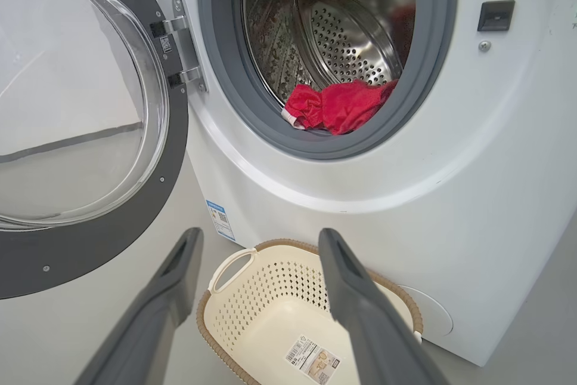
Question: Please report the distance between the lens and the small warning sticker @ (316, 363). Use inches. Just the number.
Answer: 19.7

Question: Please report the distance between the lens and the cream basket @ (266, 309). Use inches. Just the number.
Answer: 23.5

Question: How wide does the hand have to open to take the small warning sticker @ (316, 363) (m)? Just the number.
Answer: 0.053

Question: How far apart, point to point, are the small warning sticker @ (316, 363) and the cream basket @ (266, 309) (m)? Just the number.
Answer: 0.141

